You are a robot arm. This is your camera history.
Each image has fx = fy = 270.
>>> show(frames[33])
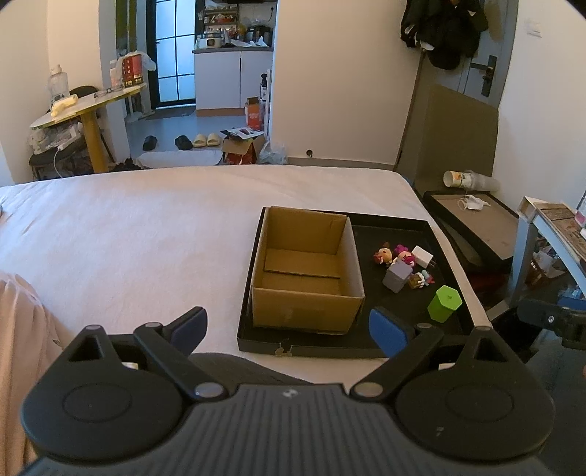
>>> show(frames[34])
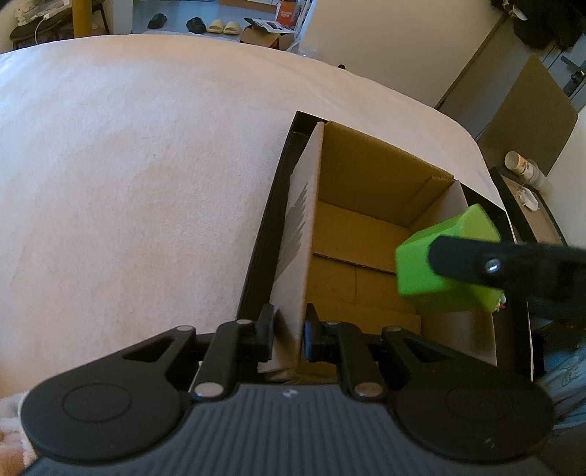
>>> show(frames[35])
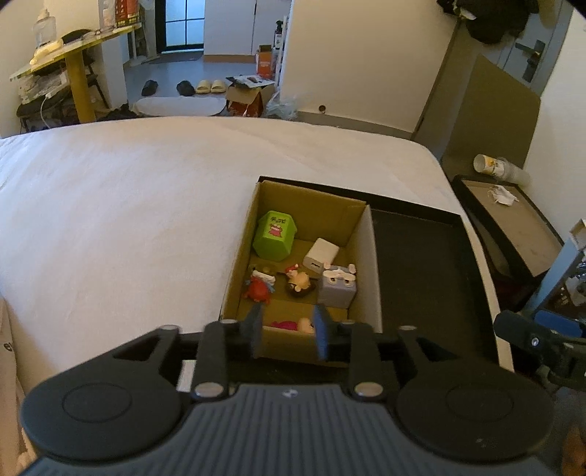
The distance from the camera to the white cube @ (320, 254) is 37 centimeters.
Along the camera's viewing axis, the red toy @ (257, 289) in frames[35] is 32 centimeters out.
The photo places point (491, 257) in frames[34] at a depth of 8 centimeters.
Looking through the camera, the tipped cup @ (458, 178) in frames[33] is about 83 centimeters away.
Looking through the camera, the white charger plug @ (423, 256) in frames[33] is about 54 centimeters away.
